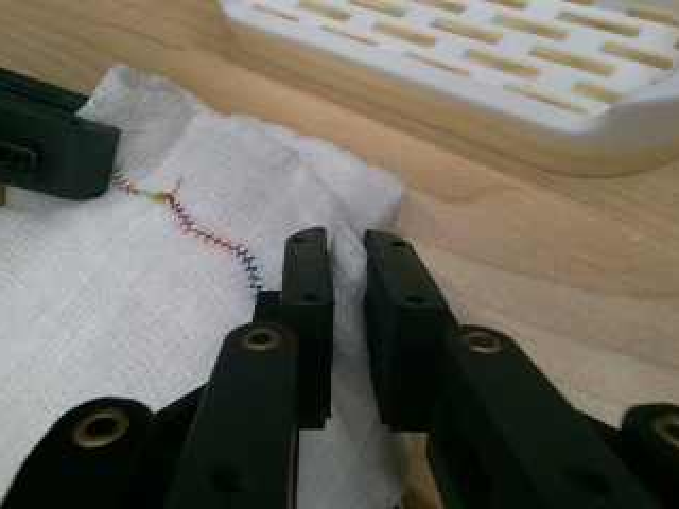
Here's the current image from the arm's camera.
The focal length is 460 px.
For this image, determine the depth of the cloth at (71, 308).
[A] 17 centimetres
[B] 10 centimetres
[B]
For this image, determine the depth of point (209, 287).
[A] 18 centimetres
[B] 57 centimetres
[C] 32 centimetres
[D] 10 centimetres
[D]
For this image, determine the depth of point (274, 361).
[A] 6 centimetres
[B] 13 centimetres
[A]
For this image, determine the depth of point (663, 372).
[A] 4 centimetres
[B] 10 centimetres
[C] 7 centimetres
[B]
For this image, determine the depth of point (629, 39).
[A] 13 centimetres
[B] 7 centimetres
[A]
